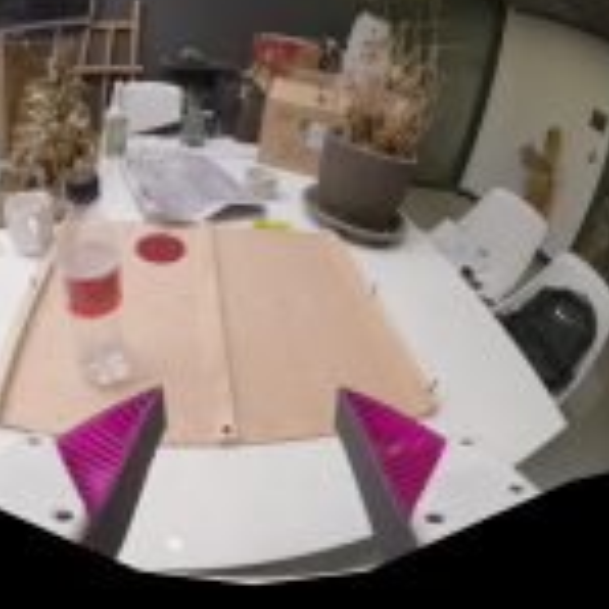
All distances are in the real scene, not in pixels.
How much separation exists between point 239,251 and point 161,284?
0.561 feet

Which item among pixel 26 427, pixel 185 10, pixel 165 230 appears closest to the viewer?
pixel 26 427

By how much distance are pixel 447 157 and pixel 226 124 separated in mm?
2724

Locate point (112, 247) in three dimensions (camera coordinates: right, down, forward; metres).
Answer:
(-0.169, -0.048, 0.281)

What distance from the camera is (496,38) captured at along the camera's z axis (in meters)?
2.74

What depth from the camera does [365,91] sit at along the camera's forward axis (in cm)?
65.8

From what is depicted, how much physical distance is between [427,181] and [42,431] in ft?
13.72

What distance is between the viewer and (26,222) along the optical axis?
1.399ft

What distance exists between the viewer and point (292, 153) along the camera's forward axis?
0.99m

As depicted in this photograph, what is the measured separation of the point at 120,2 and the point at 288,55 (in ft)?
4.15

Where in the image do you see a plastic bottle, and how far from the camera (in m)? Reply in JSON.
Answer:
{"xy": [91, 284], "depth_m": 0.274}

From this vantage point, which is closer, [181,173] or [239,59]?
[181,173]

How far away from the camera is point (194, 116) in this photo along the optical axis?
3.134ft

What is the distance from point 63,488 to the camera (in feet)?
0.22

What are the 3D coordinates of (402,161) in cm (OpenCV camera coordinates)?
(21.1, -28.8, 68.0)

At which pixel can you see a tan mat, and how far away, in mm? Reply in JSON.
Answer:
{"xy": [255, 329], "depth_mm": 501}

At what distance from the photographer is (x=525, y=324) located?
103.8 cm

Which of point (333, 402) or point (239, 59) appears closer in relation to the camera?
point (333, 402)

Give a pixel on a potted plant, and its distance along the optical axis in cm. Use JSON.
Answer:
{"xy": [369, 173], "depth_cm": 68.9}

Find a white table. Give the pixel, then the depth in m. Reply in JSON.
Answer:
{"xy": [512, 378], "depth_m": 0.551}

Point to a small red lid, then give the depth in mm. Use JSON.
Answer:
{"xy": [161, 247], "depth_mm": 585}

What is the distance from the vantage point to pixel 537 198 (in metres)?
2.79
